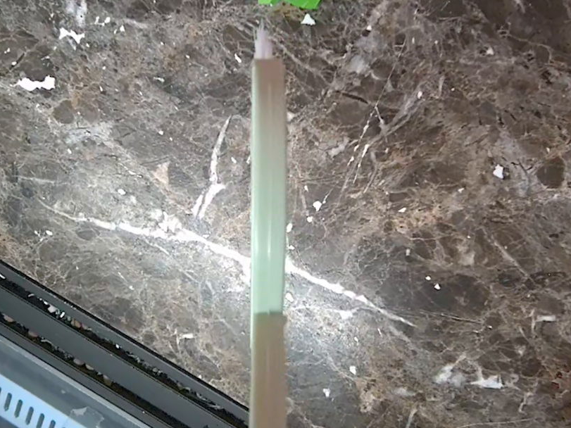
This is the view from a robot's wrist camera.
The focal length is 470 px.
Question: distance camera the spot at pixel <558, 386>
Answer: 32.2 centimetres

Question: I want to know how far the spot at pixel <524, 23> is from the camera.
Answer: 28.9 centimetres

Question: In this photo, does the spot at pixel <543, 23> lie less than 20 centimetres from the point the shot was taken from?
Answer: no

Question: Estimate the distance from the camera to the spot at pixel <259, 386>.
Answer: 8.7 centimetres

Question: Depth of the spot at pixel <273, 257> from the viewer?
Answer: 9.1 centimetres

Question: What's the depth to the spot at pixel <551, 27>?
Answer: 28.7 centimetres

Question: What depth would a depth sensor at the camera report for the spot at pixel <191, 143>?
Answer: 33.4 centimetres

